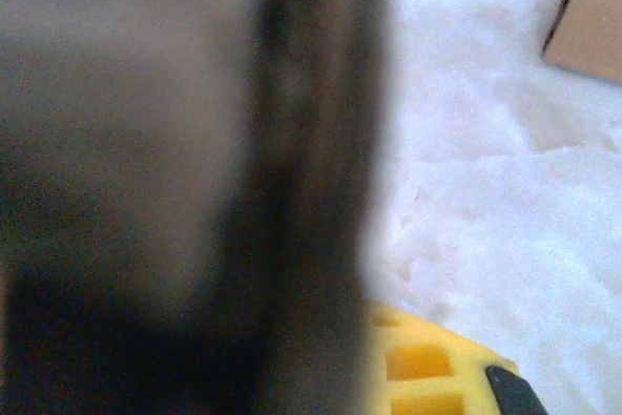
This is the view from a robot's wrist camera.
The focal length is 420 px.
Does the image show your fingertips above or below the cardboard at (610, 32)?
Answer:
below
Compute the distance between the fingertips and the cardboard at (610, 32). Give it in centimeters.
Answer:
15.1 centimeters
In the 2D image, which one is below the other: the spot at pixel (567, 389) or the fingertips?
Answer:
the spot at pixel (567, 389)
